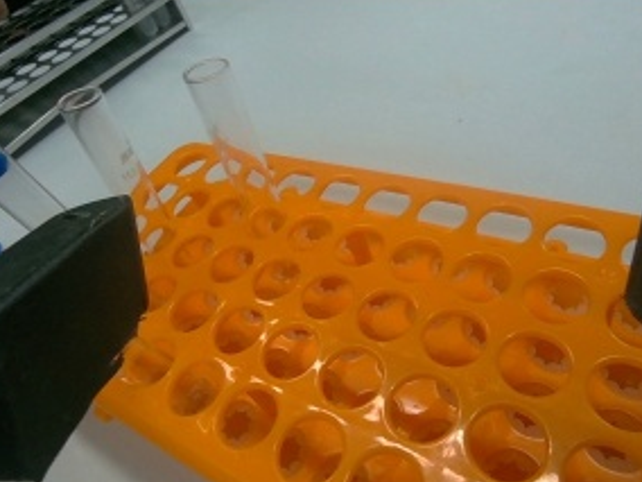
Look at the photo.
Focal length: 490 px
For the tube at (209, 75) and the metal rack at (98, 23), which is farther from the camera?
metal rack

